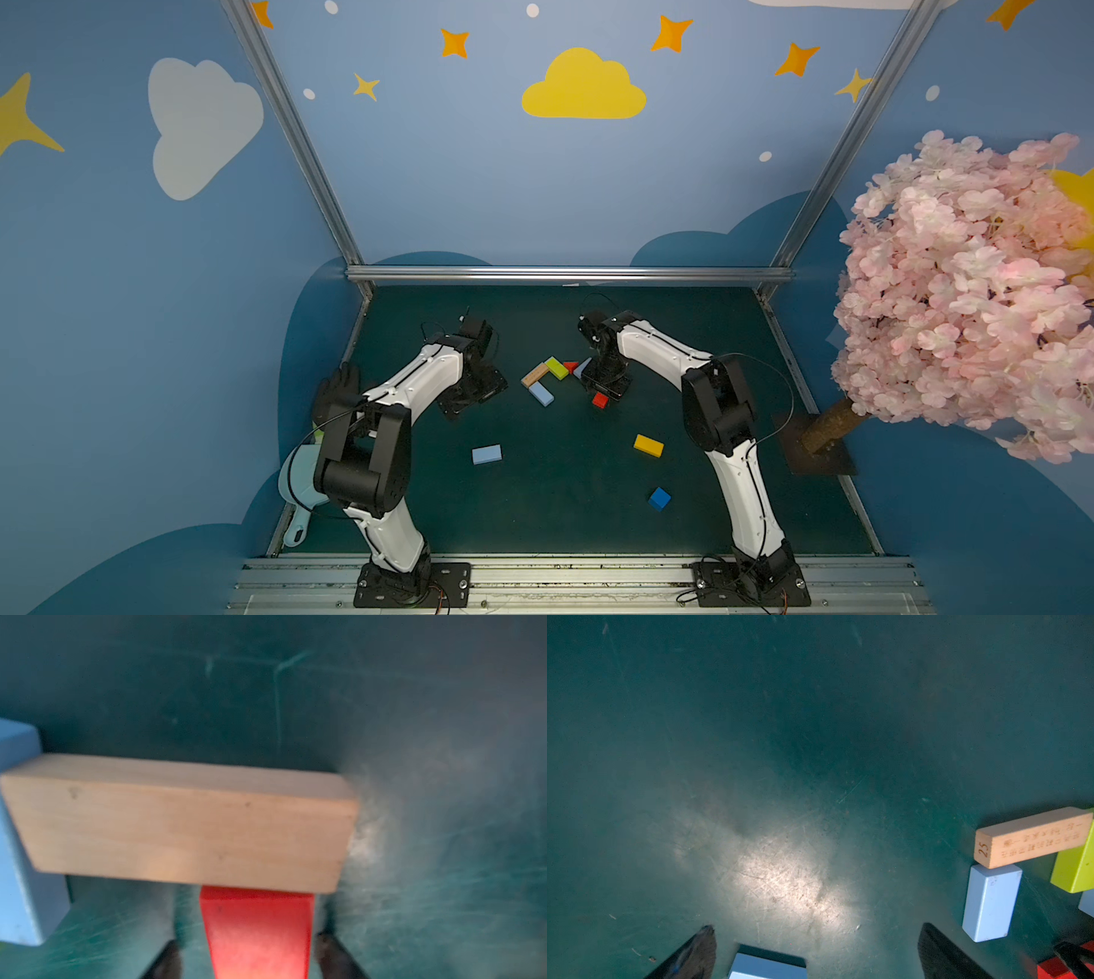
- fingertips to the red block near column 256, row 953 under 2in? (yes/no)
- Yes.
